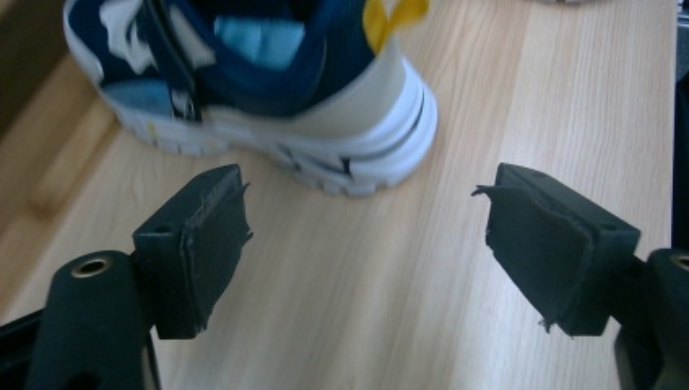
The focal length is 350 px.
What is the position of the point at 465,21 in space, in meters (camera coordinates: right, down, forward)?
(0.079, -0.113, 0.229)

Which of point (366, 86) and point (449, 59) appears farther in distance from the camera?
point (449, 59)

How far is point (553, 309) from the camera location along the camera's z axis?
0.254 feet

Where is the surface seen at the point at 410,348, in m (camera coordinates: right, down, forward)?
(0.030, 0.071, 0.163)

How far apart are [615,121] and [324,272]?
0.18 meters

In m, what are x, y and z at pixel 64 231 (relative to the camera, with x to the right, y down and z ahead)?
(-0.166, 0.021, 0.207)

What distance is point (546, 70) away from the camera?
0.21m

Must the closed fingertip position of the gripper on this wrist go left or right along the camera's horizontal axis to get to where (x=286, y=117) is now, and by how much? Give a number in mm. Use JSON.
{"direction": "left", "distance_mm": 34}

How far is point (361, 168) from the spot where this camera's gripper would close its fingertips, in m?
0.06

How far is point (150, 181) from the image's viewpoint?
8.40 inches

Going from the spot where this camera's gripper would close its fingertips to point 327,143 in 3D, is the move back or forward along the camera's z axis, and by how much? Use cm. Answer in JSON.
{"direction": "forward", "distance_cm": 5.1}

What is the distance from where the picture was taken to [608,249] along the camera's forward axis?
6.6 cm

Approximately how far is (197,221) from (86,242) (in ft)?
0.58

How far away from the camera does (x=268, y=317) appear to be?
17.6cm

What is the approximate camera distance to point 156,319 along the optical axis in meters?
0.07

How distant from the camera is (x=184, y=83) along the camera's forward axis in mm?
164

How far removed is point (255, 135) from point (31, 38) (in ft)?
0.75

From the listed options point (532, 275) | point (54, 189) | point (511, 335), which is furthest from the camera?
point (54, 189)

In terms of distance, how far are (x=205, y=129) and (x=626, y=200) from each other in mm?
225

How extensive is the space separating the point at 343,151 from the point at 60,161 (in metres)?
0.19

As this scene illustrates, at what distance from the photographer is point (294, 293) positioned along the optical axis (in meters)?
0.18

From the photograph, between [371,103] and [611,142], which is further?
[611,142]

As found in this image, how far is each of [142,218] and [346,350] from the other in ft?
0.46

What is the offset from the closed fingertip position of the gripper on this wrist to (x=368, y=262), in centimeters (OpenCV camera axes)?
(0.2, 3.2, 6.9)

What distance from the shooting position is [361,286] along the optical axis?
6.94 inches

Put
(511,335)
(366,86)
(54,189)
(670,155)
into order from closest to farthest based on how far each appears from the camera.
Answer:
(366,86) < (511,335) < (670,155) < (54,189)

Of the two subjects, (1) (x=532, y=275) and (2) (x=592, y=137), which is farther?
(2) (x=592, y=137)
